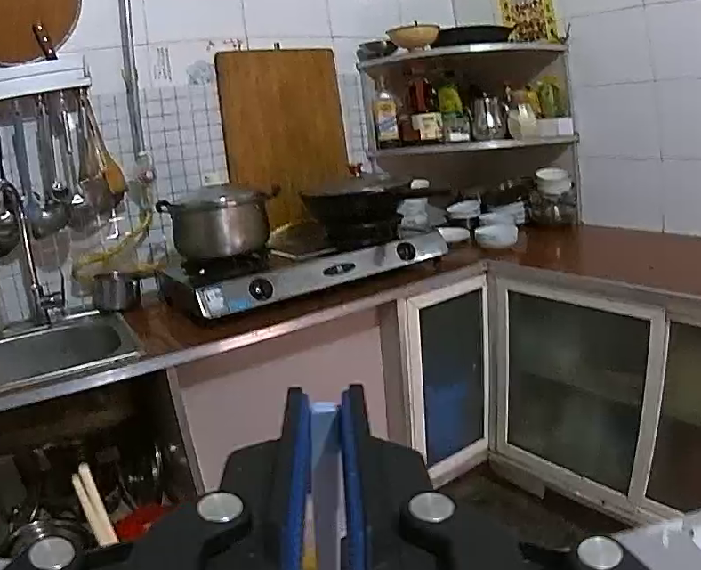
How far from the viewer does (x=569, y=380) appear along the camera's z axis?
1394mm

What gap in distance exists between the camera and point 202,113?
5.166 feet

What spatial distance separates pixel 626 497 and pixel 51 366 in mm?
1438

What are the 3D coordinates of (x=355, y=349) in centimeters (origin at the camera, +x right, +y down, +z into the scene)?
(1.3, 16.2, 137.3)

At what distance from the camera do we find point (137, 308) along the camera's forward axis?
4.538 ft

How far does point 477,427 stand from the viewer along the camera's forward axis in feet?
5.35

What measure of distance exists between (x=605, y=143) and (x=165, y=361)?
1.53 m

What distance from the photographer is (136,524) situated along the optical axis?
48.91 inches

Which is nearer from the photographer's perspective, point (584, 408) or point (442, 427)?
point (584, 408)

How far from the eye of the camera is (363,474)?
0.295 ft

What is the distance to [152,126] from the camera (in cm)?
149.5

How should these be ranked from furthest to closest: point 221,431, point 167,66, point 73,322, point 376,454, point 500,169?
point 500,169 → point 167,66 → point 73,322 → point 221,431 → point 376,454

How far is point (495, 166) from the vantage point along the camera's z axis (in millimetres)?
2023

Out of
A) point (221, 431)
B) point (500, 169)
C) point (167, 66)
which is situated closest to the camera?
point (221, 431)

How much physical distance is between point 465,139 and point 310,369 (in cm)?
95.4

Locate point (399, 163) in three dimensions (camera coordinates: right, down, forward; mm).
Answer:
(184, -447, 1990)

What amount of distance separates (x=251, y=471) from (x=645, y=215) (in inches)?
72.84

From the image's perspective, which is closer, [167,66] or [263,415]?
[263,415]

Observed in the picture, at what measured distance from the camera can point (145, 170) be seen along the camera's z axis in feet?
4.73

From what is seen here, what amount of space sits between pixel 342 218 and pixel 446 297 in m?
0.35

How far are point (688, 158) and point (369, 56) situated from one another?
1135 mm

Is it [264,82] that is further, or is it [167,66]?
[264,82]

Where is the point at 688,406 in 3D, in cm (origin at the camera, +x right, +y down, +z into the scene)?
(80.4, 29.5, 110.2)
